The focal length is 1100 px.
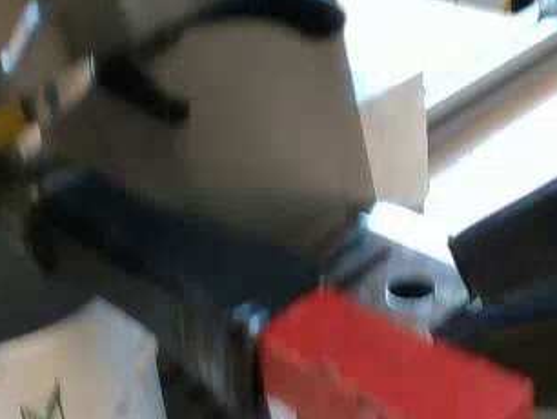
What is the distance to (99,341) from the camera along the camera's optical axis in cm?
29.2

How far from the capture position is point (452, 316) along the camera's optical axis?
0.29m

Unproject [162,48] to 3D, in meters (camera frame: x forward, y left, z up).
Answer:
(0.359, 0.037, 0.052)

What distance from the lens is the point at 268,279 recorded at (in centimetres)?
20.9

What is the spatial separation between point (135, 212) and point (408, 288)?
0.746 feet

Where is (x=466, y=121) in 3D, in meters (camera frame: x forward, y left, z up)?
(0.667, -0.111, 0.052)

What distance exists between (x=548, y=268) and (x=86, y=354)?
12.9cm

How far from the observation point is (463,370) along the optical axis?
187 mm

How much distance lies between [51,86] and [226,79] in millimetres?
165

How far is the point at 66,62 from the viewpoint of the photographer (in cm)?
22.8

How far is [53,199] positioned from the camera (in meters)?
0.24

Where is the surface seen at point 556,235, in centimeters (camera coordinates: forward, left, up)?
(30.7, -7.5, -0.7)

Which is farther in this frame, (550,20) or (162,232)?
(550,20)

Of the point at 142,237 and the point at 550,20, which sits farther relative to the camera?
the point at 550,20

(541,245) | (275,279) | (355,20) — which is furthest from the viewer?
(355,20)

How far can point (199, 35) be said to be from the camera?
38.5 cm

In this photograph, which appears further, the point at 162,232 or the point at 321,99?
the point at 321,99

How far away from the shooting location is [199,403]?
1.303 feet

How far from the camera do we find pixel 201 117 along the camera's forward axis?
1.314 ft

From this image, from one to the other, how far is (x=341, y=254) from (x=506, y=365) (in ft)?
0.65

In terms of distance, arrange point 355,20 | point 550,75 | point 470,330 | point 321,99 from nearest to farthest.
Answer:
point 470,330
point 321,99
point 550,75
point 355,20

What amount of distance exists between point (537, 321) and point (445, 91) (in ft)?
1.30

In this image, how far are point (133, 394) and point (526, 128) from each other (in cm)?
41.2
